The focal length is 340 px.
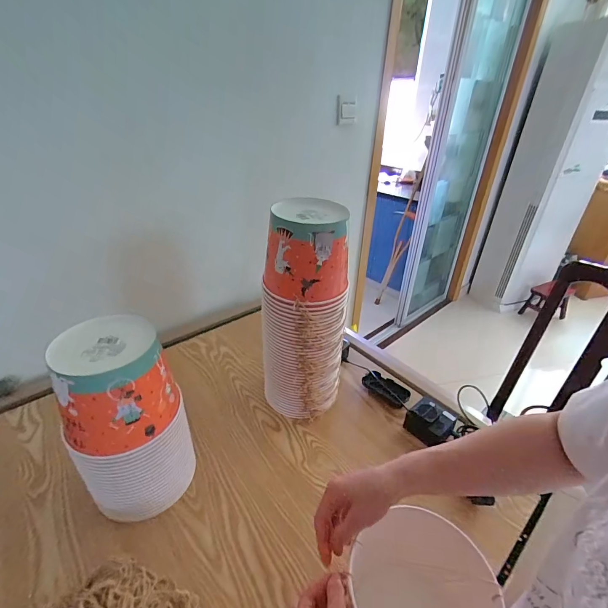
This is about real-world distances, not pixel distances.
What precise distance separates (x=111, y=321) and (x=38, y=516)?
349 millimetres

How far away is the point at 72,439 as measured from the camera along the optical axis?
458mm

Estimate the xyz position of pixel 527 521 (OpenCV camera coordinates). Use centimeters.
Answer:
(36.7, 35.8, 55.3)

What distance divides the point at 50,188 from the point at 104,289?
0.307 m

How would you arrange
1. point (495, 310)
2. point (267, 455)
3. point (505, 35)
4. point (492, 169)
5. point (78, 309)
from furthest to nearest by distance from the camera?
1. point (495, 310)
2. point (492, 169)
3. point (505, 35)
4. point (78, 309)
5. point (267, 455)

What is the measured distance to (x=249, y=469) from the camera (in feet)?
2.002

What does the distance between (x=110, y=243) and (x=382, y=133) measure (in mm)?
2316

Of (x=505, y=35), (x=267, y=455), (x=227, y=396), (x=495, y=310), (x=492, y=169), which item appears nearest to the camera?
(x=267, y=455)

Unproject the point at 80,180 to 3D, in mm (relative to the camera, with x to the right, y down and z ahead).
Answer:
(-539, -299, 812)

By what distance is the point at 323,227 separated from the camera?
0.506 meters

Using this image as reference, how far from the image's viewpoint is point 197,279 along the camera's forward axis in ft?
3.679

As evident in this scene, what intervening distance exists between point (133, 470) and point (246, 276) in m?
0.724

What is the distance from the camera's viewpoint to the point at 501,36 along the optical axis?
66.01 inches

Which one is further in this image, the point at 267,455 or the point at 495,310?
the point at 495,310

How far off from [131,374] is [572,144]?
2688 millimetres

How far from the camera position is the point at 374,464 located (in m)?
0.630

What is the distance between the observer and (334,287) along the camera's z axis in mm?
573

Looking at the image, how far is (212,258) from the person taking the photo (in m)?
1.123

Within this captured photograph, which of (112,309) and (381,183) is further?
(381,183)

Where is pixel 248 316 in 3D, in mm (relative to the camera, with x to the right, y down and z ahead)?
(-168, 37, 1011)

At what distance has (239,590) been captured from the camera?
46.3cm

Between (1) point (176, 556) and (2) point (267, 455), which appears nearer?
(1) point (176, 556)

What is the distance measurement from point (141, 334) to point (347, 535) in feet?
1.207
